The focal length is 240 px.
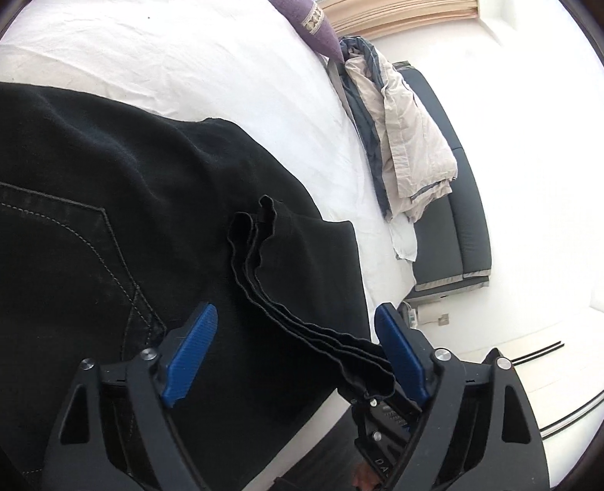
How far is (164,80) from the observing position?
131 millimetres

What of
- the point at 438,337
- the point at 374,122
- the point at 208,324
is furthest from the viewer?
the point at 438,337

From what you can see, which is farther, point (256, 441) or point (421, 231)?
point (421, 231)

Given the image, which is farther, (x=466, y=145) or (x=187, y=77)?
(x=466, y=145)

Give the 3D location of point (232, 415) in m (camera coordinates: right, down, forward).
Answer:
(-0.049, 0.120, 0.129)

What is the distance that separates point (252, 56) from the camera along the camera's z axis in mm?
268

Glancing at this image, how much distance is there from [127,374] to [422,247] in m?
1.91

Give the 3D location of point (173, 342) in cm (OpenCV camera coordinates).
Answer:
(-4.5, 3.4, 6.9)

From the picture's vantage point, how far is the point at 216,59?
0.632ft

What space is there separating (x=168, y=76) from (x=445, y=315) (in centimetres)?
233.6

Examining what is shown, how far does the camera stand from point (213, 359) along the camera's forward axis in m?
0.13

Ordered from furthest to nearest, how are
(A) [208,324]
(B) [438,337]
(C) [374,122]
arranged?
(B) [438,337] → (C) [374,122] → (A) [208,324]

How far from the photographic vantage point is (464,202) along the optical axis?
5.004 ft

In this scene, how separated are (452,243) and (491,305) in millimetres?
705

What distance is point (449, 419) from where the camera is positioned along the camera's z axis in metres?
0.04

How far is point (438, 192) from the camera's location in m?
1.23

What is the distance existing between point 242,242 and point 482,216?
1989 millimetres

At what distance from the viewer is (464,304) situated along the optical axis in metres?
1.69

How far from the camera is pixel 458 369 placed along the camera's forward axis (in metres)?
0.06

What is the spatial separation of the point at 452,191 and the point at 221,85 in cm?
187.9

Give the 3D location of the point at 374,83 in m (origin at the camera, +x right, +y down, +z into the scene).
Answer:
(0.329, -0.727, 0.844)

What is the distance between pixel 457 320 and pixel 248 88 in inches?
89.65

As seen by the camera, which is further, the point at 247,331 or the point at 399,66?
the point at 399,66
